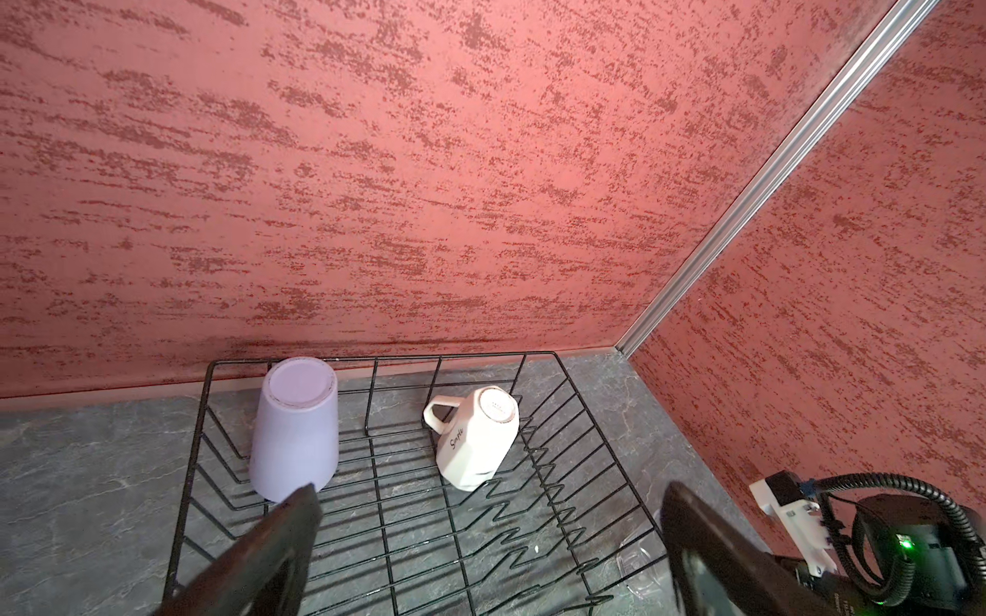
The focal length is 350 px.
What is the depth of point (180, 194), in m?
0.303
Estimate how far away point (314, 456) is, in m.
0.327
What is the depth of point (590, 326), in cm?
77.8
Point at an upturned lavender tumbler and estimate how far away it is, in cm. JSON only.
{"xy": [296, 426], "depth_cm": 29.9}
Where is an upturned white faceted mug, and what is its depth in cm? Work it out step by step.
Location: (478, 437)
Edge pixels: (467, 396), (484, 482)
Span in pixels = sqrt((484 - 467)^2 + (482 - 396)^2) = 88 px
Actual span: about 10.5 cm
Distance from the camera = focal length * actual span / span in pixels = 350 * 10.5 / 88 = 41.8 cm
